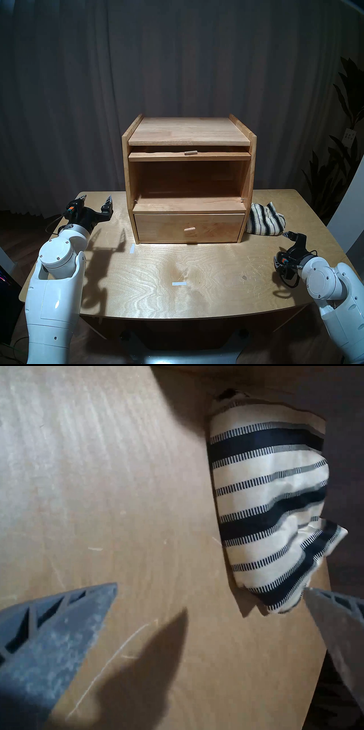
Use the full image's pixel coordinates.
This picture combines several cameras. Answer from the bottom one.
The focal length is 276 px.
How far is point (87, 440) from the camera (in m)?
0.125
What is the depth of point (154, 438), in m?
0.162
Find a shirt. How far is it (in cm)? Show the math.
Position in the image: (268, 502)
Edge pixels: (256, 394), (297, 604)
Span in the image = sqrt((297 - 256)^2 + (604 - 394)^2) = 214 px
Real span: about 17.7 cm
Depth = focal length * real span / span in the image = 276 * 17.7 / 214 = 22.8 cm
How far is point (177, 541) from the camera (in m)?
0.171
